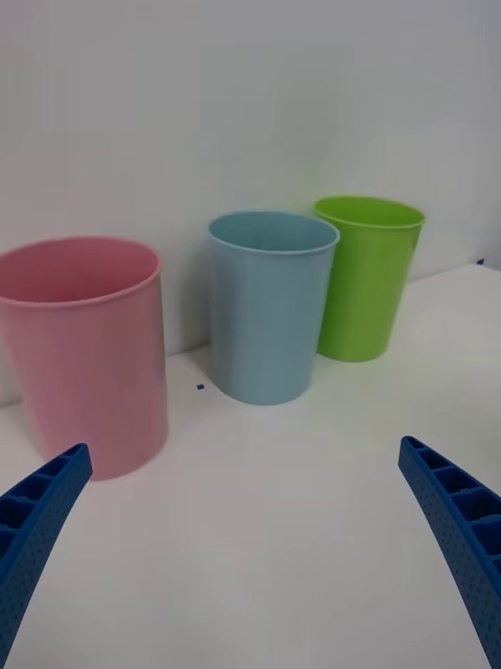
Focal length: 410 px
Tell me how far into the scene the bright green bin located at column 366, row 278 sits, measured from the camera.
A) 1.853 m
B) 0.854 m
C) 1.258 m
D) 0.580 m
D)
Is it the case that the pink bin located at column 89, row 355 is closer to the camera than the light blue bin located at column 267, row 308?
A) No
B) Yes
B)
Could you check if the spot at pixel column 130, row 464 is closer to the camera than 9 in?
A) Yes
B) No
B)
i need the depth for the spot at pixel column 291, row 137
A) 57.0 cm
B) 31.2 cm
A)
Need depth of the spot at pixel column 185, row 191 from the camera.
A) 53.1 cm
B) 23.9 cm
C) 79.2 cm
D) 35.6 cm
A)
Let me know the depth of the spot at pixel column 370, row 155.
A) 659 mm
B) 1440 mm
A)
